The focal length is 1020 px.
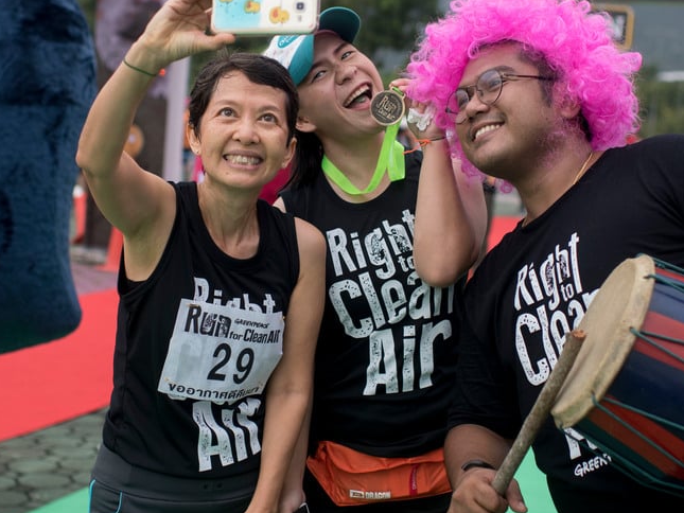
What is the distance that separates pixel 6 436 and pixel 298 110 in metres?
3.38

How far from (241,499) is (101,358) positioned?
16.3ft

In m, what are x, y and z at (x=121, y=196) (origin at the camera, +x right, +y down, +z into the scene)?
(-0.42, -0.11, 1.95)

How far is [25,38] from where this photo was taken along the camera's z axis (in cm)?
360

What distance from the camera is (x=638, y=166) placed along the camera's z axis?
1.84 m

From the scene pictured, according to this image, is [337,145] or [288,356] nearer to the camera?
[288,356]

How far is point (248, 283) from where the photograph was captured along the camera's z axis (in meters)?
2.09

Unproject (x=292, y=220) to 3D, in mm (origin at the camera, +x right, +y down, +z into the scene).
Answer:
(-109, -78, 2237)

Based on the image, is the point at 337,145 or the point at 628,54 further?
the point at 337,145

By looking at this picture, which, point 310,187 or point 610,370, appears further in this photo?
point 310,187

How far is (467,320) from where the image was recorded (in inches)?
84.0

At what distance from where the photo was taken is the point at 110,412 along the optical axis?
2192 mm

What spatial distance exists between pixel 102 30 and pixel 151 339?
369 inches

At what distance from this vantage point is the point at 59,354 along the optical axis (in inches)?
271

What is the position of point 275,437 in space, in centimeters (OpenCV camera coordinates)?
(-14, 38, 215)

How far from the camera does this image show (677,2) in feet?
29.9

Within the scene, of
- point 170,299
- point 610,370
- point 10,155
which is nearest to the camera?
point 610,370

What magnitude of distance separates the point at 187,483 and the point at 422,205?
798 millimetres

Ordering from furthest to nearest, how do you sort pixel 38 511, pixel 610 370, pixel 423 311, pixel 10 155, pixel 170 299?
pixel 38 511
pixel 10 155
pixel 423 311
pixel 170 299
pixel 610 370

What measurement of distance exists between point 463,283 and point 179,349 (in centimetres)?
84

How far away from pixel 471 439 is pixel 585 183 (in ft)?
1.83

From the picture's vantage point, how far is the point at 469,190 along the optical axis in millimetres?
2403

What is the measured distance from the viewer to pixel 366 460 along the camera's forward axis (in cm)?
243
